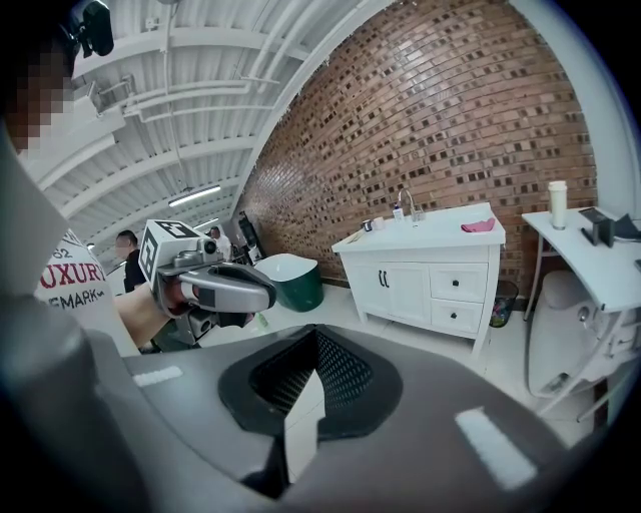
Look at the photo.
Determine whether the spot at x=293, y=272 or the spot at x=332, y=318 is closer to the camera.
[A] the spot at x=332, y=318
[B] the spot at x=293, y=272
A
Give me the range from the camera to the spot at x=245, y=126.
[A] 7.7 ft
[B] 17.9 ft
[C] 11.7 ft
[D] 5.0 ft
A
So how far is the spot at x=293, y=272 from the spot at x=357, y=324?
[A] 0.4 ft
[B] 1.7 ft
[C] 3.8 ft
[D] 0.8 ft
C
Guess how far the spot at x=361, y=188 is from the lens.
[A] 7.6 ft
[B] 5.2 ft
B
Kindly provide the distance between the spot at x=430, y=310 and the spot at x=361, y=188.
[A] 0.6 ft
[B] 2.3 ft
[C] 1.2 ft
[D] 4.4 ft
D
